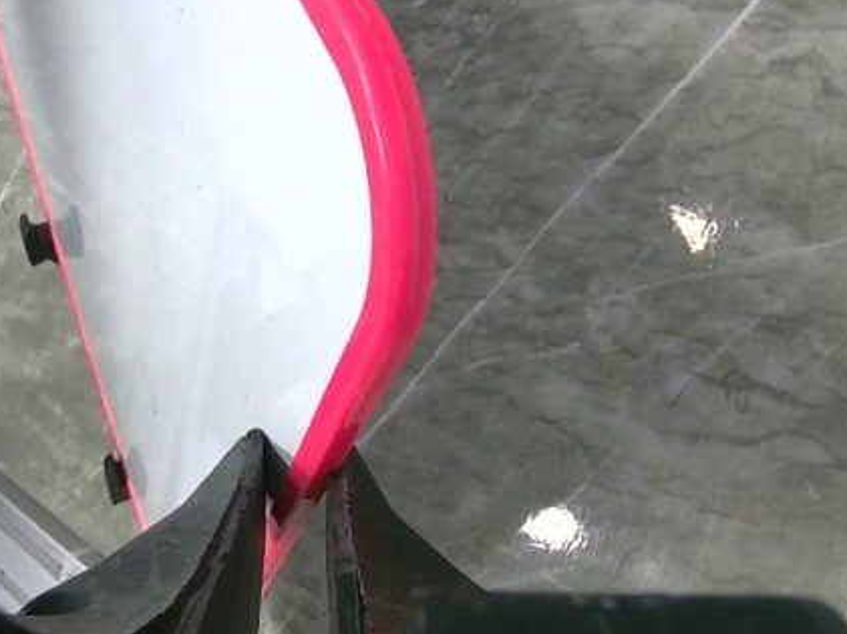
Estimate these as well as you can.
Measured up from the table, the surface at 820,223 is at 0.0cm.
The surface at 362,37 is 21.0cm above the table.
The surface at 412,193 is 20.6cm above the table.
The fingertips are 16.6cm off the table.
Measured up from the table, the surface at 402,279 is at 20.3cm.
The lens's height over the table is 28.9cm.
